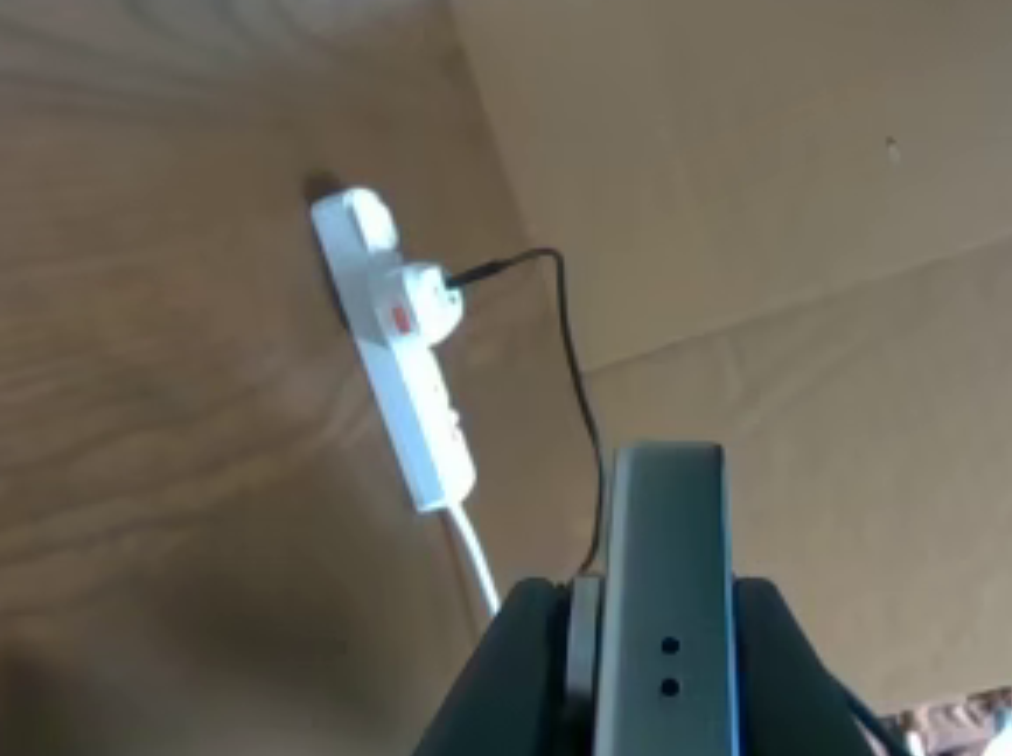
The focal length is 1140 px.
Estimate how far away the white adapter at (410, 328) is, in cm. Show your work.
Physical size ~ 20.5 cm
Endpoints: (358, 189), (470, 487)
Size in pixels = sqrt((470 - 358)**2 + (487 - 189)**2) = 318 px
Distance from the camera = focal length * physical size / size in pixels = 1140 * 20.5 / 318 = 73.5 cm
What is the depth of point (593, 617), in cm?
8.3
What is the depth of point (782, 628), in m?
0.083
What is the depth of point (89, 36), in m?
0.548
